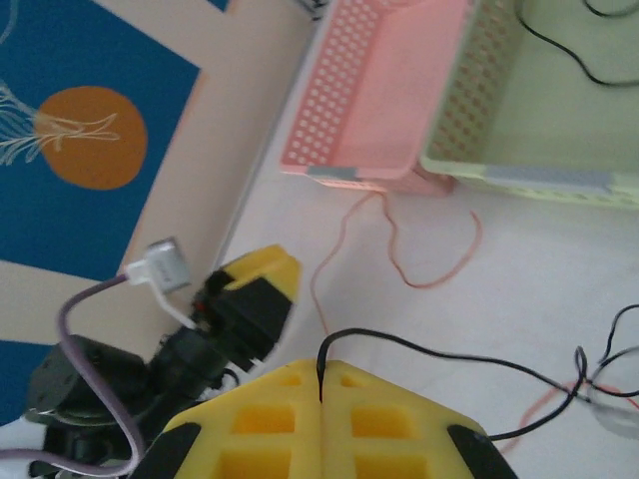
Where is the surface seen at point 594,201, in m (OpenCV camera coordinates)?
(0.209, -0.029, 0.293)

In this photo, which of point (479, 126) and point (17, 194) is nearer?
point (479, 126)

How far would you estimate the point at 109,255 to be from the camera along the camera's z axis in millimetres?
669

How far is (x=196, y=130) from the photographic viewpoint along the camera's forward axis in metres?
0.71

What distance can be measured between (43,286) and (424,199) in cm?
59.8

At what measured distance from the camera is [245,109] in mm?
761

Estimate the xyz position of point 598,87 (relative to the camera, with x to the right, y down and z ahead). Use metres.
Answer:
(0.235, -0.128, 0.325)

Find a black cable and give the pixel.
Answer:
[460,356]

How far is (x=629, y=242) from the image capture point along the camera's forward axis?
281mm

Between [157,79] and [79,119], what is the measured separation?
0.14 m

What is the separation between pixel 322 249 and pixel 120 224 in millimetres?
379

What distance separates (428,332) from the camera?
1.219 ft

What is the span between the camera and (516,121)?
0.37 m

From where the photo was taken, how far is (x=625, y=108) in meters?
0.31

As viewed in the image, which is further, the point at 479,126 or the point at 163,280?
the point at 479,126

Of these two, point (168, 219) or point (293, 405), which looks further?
point (168, 219)

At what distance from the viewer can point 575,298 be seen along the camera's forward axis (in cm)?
29.5

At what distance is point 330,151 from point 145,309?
1.534 ft
